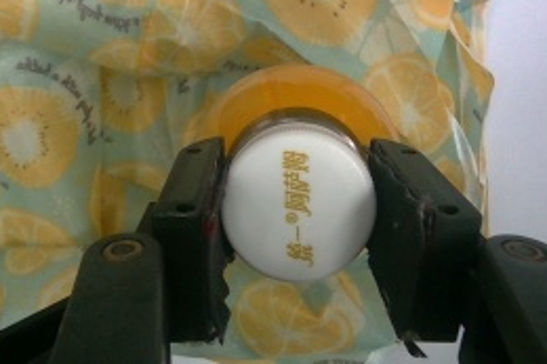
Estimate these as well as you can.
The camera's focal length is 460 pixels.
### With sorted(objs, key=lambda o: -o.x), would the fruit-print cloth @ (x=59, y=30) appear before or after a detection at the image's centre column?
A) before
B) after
B)

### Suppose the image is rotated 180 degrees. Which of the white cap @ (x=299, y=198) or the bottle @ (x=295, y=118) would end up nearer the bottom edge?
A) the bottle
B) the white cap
A)

